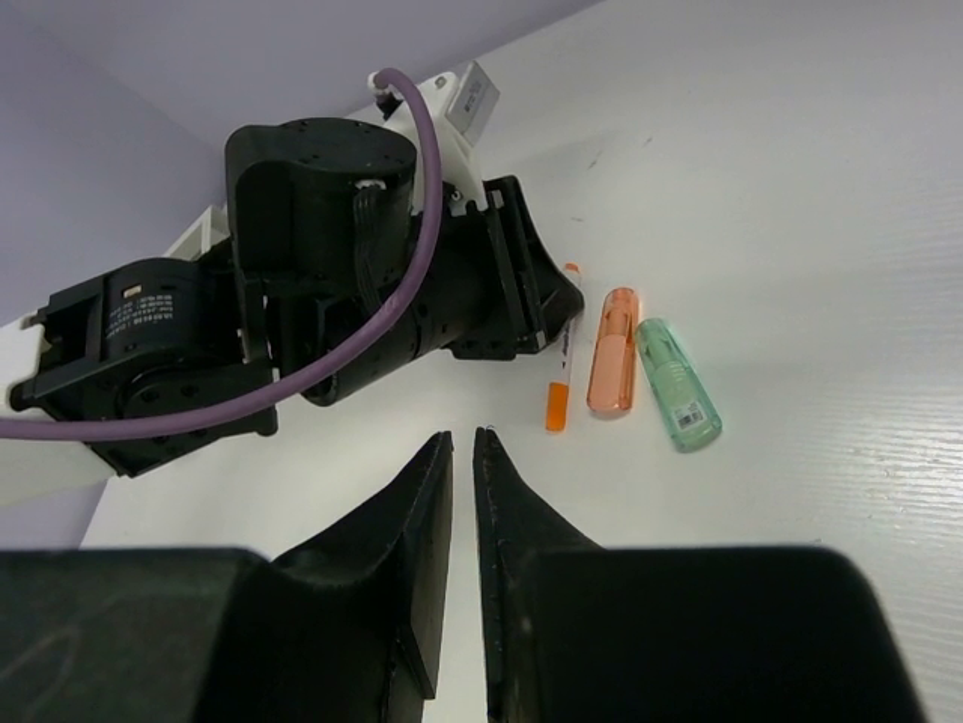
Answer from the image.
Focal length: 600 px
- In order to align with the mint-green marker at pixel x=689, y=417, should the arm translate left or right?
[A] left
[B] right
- [B] right
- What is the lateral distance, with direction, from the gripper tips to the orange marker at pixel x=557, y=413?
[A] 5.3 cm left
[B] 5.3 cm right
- [B] 5.3 cm right
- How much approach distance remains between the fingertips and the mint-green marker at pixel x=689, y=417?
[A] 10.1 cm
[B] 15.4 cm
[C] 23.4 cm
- [A] 10.1 cm
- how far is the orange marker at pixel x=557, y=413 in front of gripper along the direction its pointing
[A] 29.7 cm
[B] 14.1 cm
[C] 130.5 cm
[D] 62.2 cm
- [B] 14.1 cm
